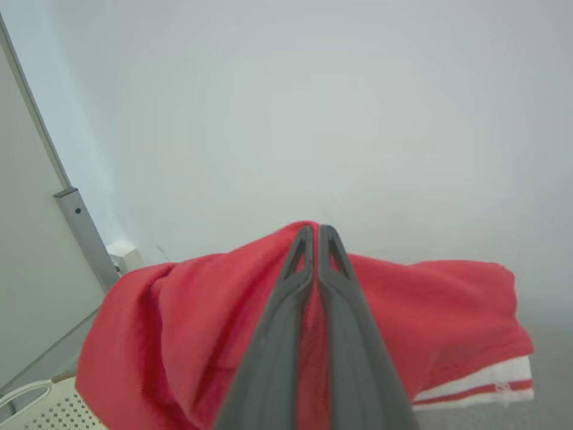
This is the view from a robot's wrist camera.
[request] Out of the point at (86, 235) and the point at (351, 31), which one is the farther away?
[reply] the point at (86, 235)
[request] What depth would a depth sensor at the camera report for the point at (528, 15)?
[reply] about 10.7 in
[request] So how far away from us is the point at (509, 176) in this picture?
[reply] about 13.0 in
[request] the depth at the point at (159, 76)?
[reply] about 20.4 in
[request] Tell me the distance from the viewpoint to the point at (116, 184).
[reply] about 27.2 in
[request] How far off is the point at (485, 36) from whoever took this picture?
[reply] about 11.6 in
